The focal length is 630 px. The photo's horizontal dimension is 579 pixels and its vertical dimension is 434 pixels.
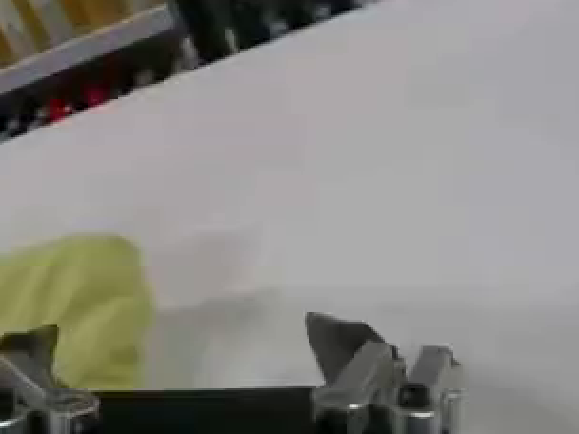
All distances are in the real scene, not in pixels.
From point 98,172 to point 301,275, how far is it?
0.212 m

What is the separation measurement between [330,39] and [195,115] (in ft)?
0.406

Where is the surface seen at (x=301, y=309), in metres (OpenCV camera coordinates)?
(0.004, 0.040, 0.280)

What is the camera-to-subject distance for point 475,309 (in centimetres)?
25.6

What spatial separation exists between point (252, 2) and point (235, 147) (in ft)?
2.389

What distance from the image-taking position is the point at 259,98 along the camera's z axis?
0.459 m

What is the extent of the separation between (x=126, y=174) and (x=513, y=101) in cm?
24.1

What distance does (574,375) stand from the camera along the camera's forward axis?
0.224 metres

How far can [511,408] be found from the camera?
21.9 cm

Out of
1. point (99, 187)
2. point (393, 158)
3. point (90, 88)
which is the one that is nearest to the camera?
point (393, 158)

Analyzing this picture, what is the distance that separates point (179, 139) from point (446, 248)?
22.6 centimetres

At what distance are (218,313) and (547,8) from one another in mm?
304

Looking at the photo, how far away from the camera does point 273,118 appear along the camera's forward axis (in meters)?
0.428

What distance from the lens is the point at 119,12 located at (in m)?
0.997

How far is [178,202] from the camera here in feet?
1.236

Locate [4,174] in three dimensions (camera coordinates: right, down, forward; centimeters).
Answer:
(-23.5, -3.5, 49.0)

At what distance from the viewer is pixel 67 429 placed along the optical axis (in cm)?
12.7

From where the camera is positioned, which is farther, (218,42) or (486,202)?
(218,42)

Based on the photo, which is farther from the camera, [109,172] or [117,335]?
[109,172]

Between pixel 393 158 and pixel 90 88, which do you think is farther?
pixel 90 88

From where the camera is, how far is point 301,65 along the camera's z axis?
0.481 meters

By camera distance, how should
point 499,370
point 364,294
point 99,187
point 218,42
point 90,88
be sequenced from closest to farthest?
point 499,370 → point 364,294 → point 99,187 → point 218,42 → point 90,88

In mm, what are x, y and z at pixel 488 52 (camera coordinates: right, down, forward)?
(120, -102, 415)
